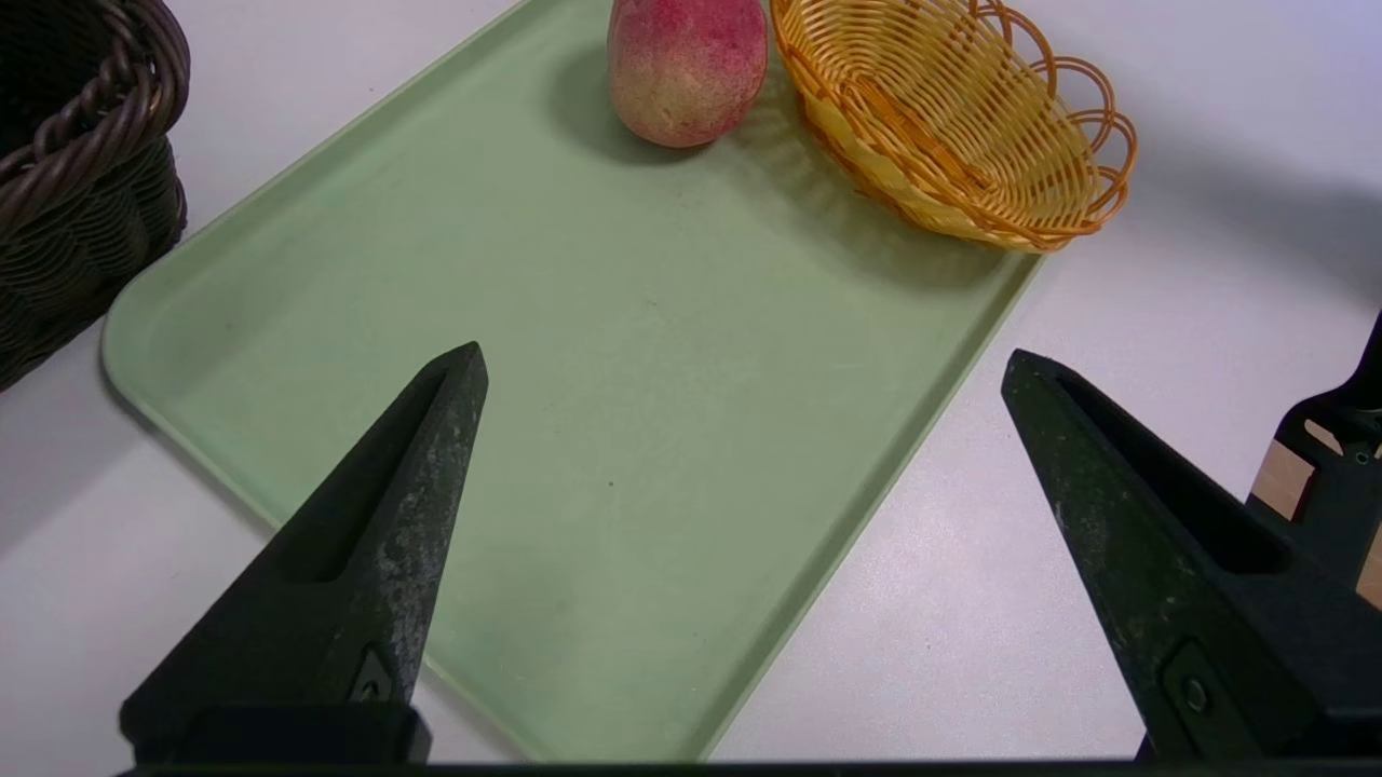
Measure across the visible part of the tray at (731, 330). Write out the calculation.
Physical span: about 27.2 cm
Edges: (314, 151), (842, 553)
Span in the image = sqrt((842 - 314)^2 + (553 - 151)^2) = 664 px
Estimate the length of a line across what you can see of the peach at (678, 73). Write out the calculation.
Physical span: about 6.5 cm
Edges: (609, 73), (764, 73)
Span in the image = 764 - 609 = 155 px
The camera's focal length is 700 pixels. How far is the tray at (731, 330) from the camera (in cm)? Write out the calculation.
Distance = focal length * physical span / span in the image = 700 * 27.2 / 664 = 28.7 cm
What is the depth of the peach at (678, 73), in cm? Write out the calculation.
Distance = focal length * physical span / span in the image = 700 * 6.5 / 155 = 29.4 cm
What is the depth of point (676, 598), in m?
0.260
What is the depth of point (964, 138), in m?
0.339
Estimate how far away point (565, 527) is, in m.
0.262
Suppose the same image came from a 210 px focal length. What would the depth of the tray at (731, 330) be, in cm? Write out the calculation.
Distance = focal length * physical span / span in the image = 210 * 27.2 / 664 = 8.6 cm
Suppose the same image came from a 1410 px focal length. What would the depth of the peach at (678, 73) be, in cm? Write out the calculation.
Distance = focal length * physical span / span in the image = 1410 * 6.5 / 155 = 59.1 cm
